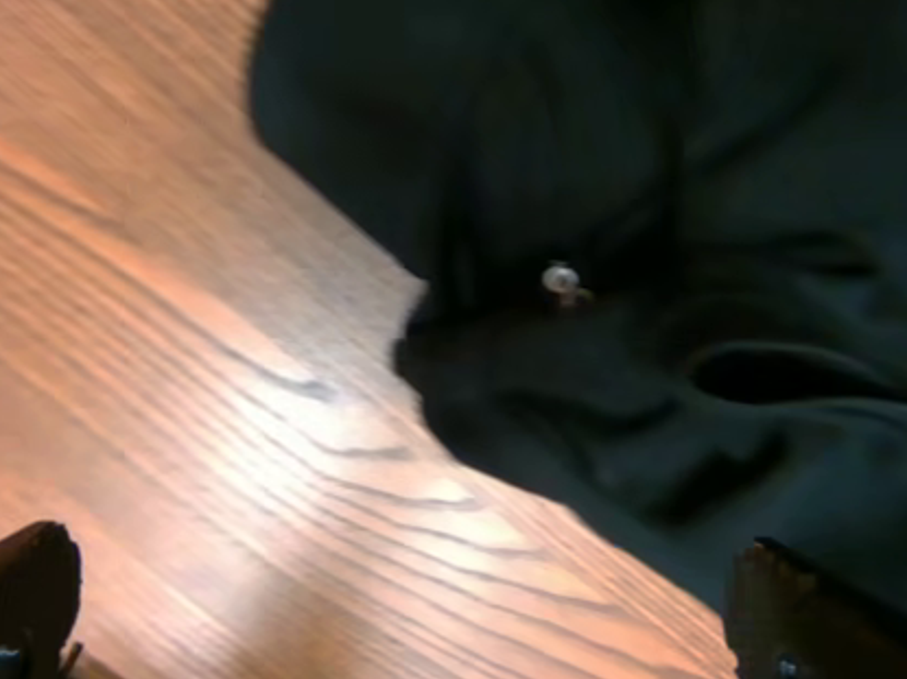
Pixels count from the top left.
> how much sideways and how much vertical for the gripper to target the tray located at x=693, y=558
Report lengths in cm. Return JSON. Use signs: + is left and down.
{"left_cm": null, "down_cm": null}
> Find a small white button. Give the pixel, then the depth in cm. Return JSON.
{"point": [562, 280], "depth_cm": 22.2}
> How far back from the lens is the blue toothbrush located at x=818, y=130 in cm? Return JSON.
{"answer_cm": null}
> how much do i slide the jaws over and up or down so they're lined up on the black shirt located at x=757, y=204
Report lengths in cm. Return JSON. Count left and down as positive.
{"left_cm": -10.2, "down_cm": -1.1}
